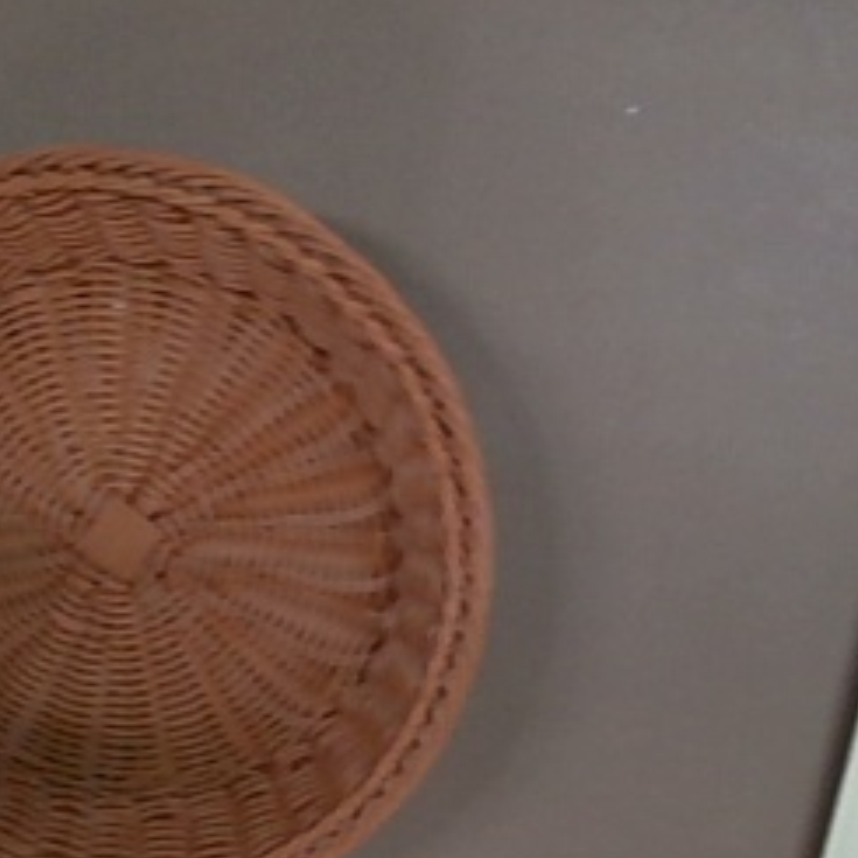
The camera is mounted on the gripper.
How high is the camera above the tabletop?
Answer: About 547 mm.
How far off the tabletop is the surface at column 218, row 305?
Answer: About 17 mm.
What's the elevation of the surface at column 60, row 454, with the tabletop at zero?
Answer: About 15 mm.
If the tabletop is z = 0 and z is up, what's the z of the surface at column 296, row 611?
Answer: About 17 mm.
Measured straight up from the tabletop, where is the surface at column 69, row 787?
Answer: About 19 mm.
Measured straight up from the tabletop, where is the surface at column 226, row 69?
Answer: About 0 mm.
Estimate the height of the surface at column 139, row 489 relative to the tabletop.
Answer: About 16 mm.
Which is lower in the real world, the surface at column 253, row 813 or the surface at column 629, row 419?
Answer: The surface at column 629, row 419.
